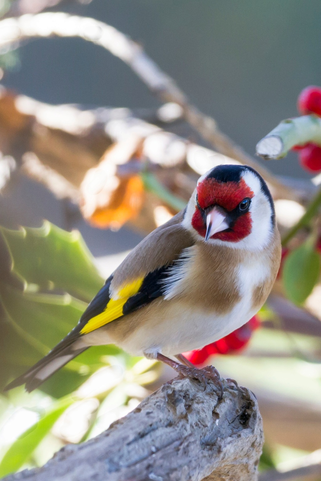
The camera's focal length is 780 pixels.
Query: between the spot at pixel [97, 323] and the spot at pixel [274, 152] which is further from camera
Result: spot at pixel [97, 323]
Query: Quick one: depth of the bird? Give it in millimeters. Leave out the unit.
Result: 275
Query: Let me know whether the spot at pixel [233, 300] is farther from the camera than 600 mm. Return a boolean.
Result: false
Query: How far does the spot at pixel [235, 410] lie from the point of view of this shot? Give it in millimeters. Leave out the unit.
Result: 249
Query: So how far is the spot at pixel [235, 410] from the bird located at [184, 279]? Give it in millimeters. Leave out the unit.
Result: 50
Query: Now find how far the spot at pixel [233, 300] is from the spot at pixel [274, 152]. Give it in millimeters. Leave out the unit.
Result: 60
